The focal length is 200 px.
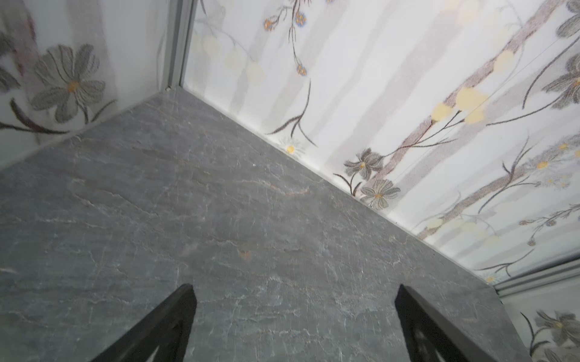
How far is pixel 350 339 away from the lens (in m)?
0.310

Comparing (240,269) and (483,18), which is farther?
(483,18)

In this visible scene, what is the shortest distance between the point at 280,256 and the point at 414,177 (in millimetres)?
424

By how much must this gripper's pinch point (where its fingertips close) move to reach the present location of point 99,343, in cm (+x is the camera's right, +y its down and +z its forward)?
(-17.9, 9.0, 9.1)

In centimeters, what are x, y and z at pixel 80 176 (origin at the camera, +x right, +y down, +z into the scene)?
(-27.2, -0.2, 25.4)

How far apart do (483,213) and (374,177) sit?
33.4 cm

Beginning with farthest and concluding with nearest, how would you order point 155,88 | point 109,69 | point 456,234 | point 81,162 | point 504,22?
point 456,234, point 155,88, point 504,22, point 109,69, point 81,162

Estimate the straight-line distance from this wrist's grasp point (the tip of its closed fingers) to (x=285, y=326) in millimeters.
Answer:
226

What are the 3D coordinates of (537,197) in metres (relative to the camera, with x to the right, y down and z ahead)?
(0.632, 0.046, 0.530)

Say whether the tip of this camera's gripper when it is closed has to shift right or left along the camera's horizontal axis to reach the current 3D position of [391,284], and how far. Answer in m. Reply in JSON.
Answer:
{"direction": "right", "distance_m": 0.201}

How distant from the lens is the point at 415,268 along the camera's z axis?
513 mm

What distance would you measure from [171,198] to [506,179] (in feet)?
2.464

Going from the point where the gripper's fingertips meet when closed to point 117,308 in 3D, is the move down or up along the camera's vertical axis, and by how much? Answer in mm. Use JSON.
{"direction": "down", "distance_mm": 71}

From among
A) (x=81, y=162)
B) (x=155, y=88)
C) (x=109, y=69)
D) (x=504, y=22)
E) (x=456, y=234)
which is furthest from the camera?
(x=456, y=234)

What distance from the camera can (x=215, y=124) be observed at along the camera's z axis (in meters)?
0.444

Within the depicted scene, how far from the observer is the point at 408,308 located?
3.34 inches

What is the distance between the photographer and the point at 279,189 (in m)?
0.427

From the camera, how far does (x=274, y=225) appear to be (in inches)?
14.35

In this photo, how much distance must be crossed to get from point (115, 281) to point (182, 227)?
8.4cm

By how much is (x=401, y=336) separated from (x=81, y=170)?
550 millimetres

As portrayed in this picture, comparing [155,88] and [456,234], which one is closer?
[155,88]

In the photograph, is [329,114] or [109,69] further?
[329,114]

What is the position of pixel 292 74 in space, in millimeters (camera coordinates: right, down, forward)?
(-8, -215, 446)

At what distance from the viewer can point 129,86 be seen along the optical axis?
385 millimetres

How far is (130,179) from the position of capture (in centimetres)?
28.3

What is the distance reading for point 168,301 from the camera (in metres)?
0.078

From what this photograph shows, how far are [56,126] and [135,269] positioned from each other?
248 millimetres
